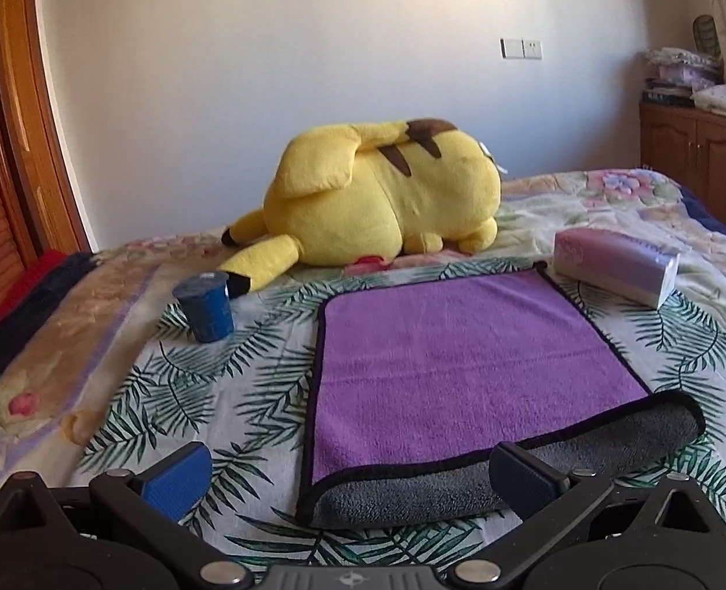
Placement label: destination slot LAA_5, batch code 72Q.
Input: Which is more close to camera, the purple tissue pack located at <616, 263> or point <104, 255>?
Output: the purple tissue pack located at <616, 263>
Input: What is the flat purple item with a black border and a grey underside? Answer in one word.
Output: Towel
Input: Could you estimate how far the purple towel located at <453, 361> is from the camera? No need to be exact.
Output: 379 mm
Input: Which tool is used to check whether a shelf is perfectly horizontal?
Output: A spirit level
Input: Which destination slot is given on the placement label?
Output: The destination slot is LAA_5.
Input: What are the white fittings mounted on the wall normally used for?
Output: They are normally used for switching lights or plugging in electrical devices.
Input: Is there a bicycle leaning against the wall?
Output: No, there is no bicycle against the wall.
